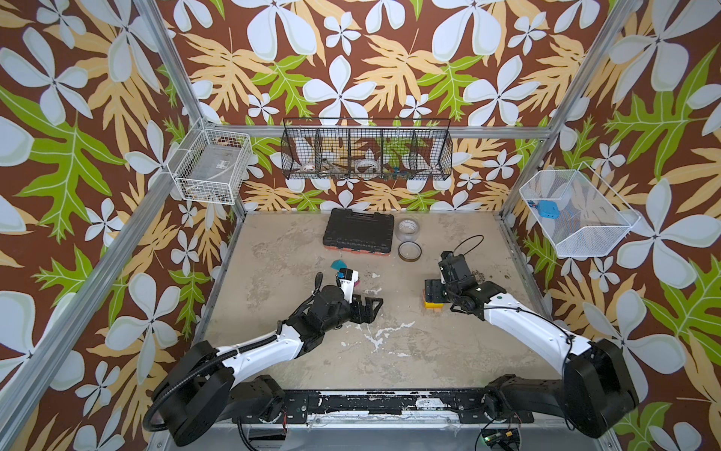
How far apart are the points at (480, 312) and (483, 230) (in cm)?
66.0
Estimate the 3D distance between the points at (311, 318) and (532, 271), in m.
0.91
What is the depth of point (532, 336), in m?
0.50
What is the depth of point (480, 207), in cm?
126.1
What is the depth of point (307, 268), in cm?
104.6
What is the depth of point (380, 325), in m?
0.91
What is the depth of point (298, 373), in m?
0.82
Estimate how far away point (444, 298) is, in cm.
77.3
